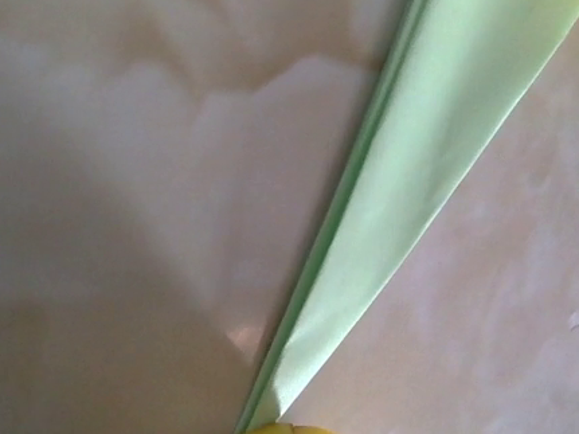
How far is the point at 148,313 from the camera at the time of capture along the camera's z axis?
7.2 centimetres

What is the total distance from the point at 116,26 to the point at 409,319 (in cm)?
7.4

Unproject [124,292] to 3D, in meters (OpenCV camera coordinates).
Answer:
(-0.022, 0.010, 0.069)

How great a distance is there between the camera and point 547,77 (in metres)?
0.118

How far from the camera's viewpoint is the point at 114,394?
71mm

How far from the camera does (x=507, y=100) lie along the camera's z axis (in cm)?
11.0

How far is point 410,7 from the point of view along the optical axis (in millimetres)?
90

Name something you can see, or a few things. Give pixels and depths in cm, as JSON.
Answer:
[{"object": "paper plane", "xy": [460, 109], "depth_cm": 10.2}]

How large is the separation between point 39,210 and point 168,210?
0.016 m

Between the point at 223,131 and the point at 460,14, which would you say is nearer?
the point at 223,131

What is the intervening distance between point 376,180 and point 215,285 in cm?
3.4

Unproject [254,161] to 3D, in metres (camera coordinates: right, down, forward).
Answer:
(-0.005, -0.008, 0.078)

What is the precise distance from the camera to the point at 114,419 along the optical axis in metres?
0.071

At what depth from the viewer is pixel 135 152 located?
2.64 inches

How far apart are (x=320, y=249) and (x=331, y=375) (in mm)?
25

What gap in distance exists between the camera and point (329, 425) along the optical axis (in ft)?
0.319

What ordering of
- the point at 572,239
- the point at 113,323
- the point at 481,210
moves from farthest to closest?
the point at 572,239, the point at 481,210, the point at 113,323

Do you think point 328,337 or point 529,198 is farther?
point 529,198
